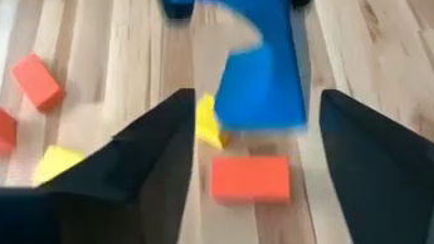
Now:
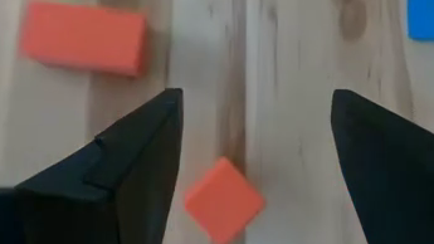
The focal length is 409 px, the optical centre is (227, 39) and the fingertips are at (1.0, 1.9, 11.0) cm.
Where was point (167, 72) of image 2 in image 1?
[306, 197]
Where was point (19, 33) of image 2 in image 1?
[201, 184]
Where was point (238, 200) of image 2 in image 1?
out of view
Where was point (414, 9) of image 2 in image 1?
out of view
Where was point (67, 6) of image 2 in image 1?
[231, 159]
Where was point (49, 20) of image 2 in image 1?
[228, 170]
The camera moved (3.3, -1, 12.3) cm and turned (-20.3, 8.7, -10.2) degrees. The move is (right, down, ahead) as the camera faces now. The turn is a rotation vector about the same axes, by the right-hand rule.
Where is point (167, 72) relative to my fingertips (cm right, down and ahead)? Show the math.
Same point in image 1: (306, 197)
Lens distortion: small
With the camera's turn undone = (306, 197) rotated by (20.3, -8.7, 10.2) degrees = (225, 49)
Parallax in x = 225 − 167 = 58 px
Pixels from centre = 225 − 227 = -2 px
Depth = (focal length × move right − pixels from centre × move ahead) / parallax = (409 × 3.3 − (-2) × 12.3) / 58 = (1349.7 − (-24.6)) / 58 = 1374.3 / 58 = 23.7 cm
Right of the camera = (x − centre x) × depth / focal length = (167 − 227) × 23.7 / 409 = -3.5 cm
Down from the camera = (y − centre y) × depth / focal length = (72 − 39) × 23.7 / 409 = 1.9 cm
From the fingertips = (right, down, depth) − fingertips = (-3.5, 1.9, 23.7) − (1.0, 1.9, 11.0) = (-4.5, 0.0, 12.7) cm
Between the fingers? no
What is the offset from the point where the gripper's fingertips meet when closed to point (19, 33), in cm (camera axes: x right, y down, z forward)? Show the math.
Same point in image 1: (201, 184)
Lens distortion: small
With the camera's turn undone = (201, 184) rotated by (20.3, -8.7, 10.2) degrees = (128, 23)
Parallax in x = 128 − 19 = 109 px
Pixels from centre = 128 − 227 = -99 px
Depth = (focal length × move right − pixels from centre × move ahead) / parallax = (409 × 3.3 − (-99) × 12.3) / 109 = (1349.7 − (-1217.7)) / 109 = 2567.4 / 109 = 23.6 cm
Right of the camera = (x − centre x) × depth / focal length = (19 − 227) × 23.6 / 409 = -12.0 cm
Down from the camera = (y − centre y) × depth / focal length = (33 − 39) × 23.6 / 409 = -0.3 cm
From the fingertips = (right, down, depth) − fingertips = (-12.0, -0.3, 23.6) − (1.0, 1.9, 11.0) = (-13.0, -2.2, 12.6) cm
Between the fingers? no
